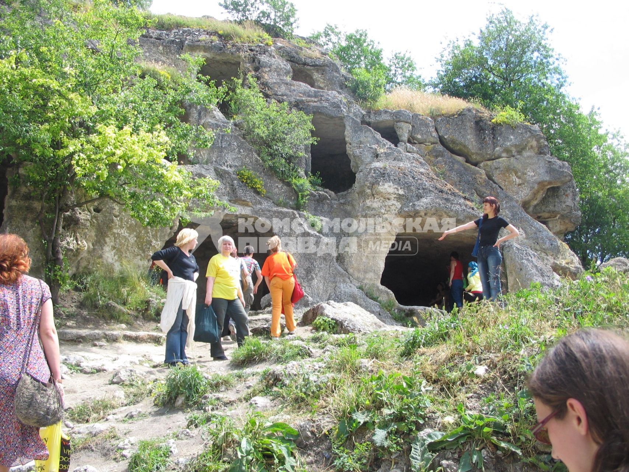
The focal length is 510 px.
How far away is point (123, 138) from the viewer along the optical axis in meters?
8.03

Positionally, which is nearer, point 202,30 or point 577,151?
point 202,30

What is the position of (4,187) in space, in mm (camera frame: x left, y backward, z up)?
(6652, -11062, 1033)

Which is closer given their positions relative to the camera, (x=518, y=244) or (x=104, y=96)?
(x=104, y=96)

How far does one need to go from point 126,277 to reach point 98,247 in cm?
82

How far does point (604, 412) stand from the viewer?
3.92 ft

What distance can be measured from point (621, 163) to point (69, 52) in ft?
61.8

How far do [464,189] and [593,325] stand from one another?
10.5 m

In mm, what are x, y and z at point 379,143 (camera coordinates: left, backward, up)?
(-1783, -14148, 2537)

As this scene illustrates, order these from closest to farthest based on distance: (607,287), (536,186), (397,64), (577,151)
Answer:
(607,287) < (536,186) < (577,151) < (397,64)

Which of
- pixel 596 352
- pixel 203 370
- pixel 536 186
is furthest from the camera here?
pixel 536 186

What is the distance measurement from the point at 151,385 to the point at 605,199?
18.1 meters

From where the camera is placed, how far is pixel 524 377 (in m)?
3.76

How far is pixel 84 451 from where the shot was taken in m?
4.09

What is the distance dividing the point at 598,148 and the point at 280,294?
1685 cm

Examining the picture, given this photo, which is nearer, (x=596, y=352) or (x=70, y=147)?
(x=596, y=352)

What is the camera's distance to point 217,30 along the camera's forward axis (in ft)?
51.1

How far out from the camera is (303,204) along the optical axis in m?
12.7

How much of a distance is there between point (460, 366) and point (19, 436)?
3.08 metres

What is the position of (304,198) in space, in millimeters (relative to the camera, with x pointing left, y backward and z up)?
(255, -12711, 914)

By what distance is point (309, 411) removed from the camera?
410 cm

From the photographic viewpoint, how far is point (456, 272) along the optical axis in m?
10.9

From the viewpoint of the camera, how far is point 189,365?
547cm
